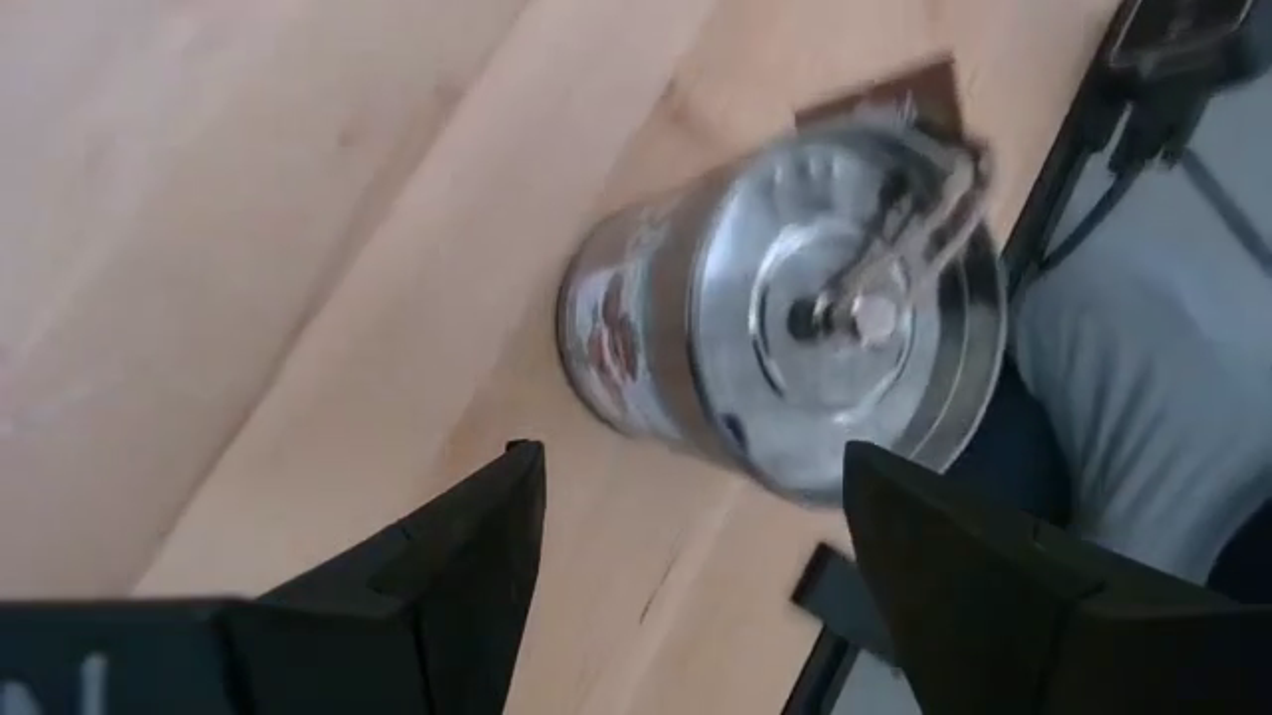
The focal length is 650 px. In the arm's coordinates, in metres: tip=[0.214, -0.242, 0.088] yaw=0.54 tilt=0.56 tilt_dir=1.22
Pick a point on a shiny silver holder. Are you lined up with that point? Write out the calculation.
Shiny silver holder: at (797, 316)
Spot straight below the gripper: (538, 424)
Offset right in the image ≈ 0.022 m
Offset up in the image ≈ 0.027 m
Image right, in the arm's axes = (cos(yaw), sin(yaw)) = (cos(0.54), sin(0.54)) = (0.858, 0.514)
Image up, in the arm's axes = (-sin(yaw), cos(yaw)) = (-0.514, 0.858)
Move = offset right · image right + offset up · image up = 0.022 · (0.858, 0.514) + 0.027 · (-0.514, 0.858) = (0.005, 0.034) m
Goal = tip + move = (0.214, -0.242) + (0.005, 0.034) = (0.219, -0.208) m
Distance to move = √(0.005² + 0.034²) = 0.034 m
Lined up (within 0.02 m)? 0.034 ≥ 0.02, so no
